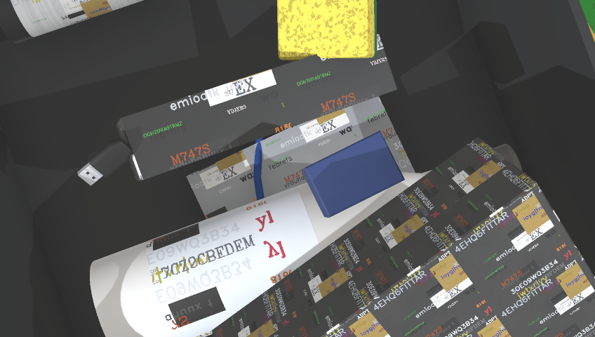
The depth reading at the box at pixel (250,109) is 0.50 m.
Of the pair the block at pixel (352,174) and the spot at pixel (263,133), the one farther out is the spot at pixel (263,133).
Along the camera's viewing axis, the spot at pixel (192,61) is 0.59 m out.
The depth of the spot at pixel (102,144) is 0.58 m.
